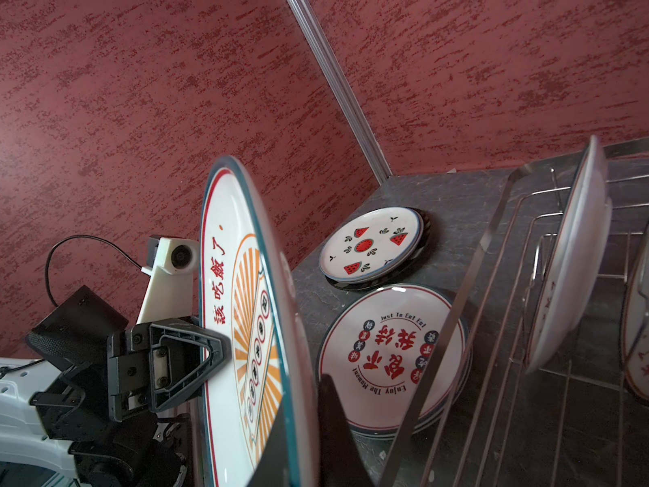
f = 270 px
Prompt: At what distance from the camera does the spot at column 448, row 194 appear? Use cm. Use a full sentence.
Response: Looking through the camera, the spot at column 448, row 194 is about 58.7 cm away.

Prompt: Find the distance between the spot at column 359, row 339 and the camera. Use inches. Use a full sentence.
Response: Relative to the camera, the spot at column 359, row 339 sits at a depth of 15.9 in.

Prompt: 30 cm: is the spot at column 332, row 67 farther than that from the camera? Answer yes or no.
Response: yes

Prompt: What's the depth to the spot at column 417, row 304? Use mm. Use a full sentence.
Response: The camera is separated from the spot at column 417, row 304 by 383 mm.

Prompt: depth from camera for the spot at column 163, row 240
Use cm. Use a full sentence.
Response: Measured from the camera, the spot at column 163, row 240 is 24.3 cm away.

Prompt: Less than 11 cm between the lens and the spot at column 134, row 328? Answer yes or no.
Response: no

